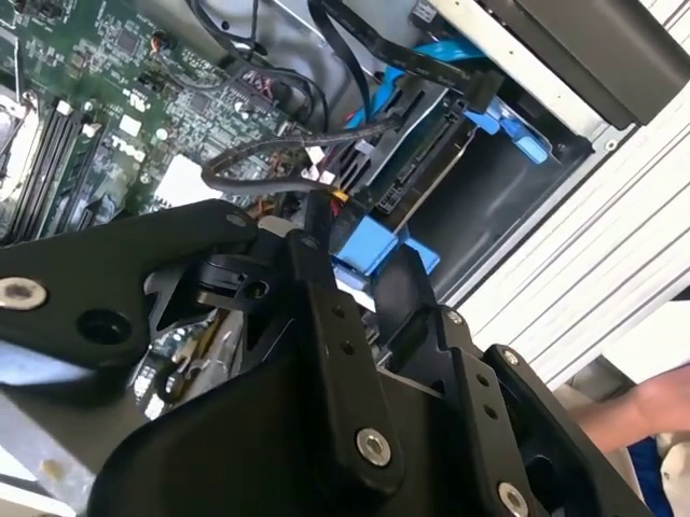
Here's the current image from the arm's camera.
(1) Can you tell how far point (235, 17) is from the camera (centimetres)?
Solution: 30
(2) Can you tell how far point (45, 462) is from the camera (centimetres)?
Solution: 6
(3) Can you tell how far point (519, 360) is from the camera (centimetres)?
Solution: 12
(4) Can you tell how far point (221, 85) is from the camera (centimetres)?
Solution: 30
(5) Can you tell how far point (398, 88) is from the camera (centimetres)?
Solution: 22
